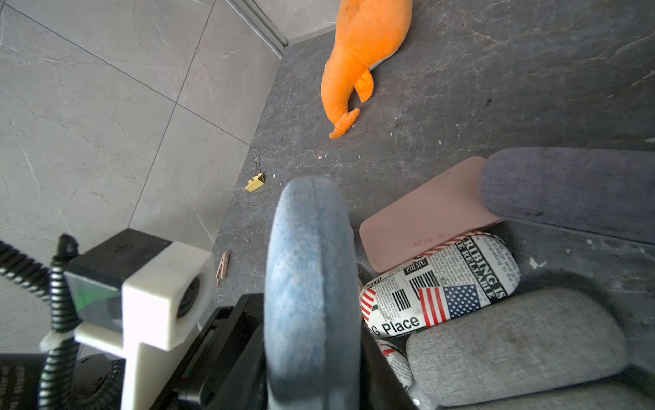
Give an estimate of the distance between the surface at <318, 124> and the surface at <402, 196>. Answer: Roughly 23.8 centimetres in a straight line.
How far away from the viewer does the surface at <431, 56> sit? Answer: I'd say 34.1 centimetres.
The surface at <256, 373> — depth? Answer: Close to 6.9 centimetres.
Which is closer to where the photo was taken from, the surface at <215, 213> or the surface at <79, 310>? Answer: That's the surface at <79, 310>.
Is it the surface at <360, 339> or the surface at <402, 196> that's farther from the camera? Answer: Farther: the surface at <402, 196>
